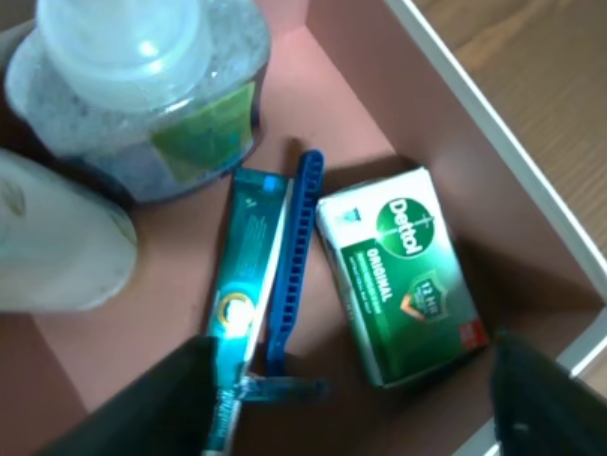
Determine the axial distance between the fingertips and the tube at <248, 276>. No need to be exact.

The along-axis distance from the fingertips to the tube at <248, 276> works out to 0.11 meters.

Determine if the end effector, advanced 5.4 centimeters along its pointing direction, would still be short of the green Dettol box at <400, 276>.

Yes

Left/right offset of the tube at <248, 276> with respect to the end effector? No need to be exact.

Compared with the fingertips, the tube at <248, 276> sits off to the side by 0.04 meters left.

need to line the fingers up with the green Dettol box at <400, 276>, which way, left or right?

In this image, the green Dettol box at <400, 276> sits on the gripper's right.

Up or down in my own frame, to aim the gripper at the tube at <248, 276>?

In gripper coordinates, the vertical direction toward the tube at <248, 276> is down.

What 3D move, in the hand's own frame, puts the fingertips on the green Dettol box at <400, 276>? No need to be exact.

The fingertips will meet the green Dettol box at <400, 276> after a gripper-frame move of 0.03 meters right, 0.06 meters down and 0.11 meters forward.

